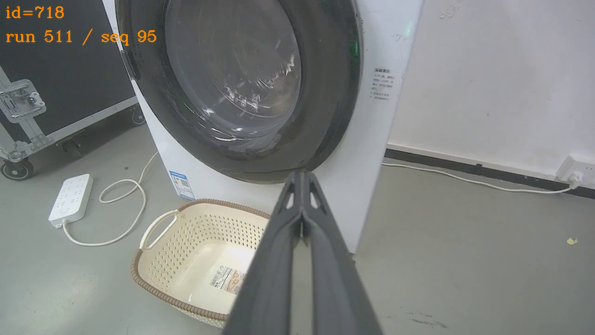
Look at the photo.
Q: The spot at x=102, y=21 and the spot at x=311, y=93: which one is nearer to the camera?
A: the spot at x=311, y=93
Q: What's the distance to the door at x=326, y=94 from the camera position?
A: 34.2 cm
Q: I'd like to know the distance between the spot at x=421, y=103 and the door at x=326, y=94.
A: 65.8 cm
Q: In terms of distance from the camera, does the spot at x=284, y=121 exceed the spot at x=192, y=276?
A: nope
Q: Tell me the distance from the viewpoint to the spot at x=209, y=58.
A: 47.3 cm
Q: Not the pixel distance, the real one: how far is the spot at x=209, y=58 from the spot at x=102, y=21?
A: 90.3 cm
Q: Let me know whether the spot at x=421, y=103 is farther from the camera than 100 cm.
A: nope
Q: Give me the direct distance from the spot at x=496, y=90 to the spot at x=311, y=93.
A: 74.7 cm
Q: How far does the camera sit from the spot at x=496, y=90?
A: 72.2 cm
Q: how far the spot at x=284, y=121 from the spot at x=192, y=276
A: 47.0 cm
